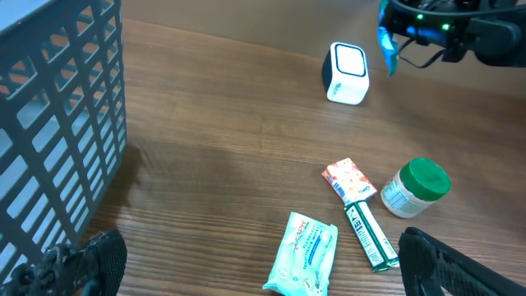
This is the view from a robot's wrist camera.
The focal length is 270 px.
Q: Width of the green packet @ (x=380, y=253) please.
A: 3.4 cm
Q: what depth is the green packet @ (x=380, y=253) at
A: 35.5 cm
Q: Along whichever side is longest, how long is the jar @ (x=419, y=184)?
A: 9.8 cm
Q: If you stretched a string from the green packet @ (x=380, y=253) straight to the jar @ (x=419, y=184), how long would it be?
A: 11.2 cm
